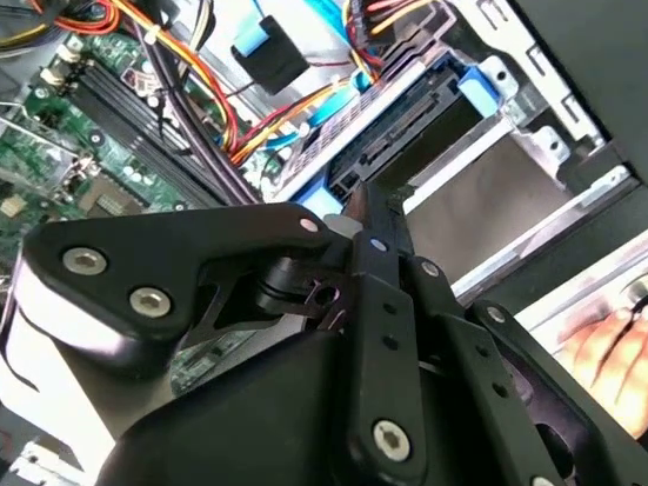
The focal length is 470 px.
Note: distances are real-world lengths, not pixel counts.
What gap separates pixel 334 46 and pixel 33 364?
0.937ft

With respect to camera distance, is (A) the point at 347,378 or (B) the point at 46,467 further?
(B) the point at 46,467

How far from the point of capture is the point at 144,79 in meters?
0.300

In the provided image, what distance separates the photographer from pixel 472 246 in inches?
10.02

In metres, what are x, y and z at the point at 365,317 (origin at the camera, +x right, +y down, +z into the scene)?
(0.008, 0.014, 0.087)

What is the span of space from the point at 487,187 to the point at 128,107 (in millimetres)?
243

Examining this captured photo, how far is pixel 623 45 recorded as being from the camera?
14.6 centimetres

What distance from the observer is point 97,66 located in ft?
1.013

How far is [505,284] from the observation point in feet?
0.631

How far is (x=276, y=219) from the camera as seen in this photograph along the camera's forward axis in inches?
4.36

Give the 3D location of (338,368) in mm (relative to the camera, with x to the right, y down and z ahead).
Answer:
(2, 22, 80)

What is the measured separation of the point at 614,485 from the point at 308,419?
56 mm

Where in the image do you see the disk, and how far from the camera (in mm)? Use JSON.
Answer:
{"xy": [406, 141], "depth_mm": 187}

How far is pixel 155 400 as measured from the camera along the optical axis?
0.235ft

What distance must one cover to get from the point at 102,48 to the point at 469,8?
0.830ft

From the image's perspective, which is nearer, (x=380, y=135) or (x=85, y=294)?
(x=85, y=294)

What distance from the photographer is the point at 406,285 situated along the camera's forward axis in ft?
0.384

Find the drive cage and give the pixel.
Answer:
(528, 153)

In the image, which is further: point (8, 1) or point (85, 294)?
point (8, 1)
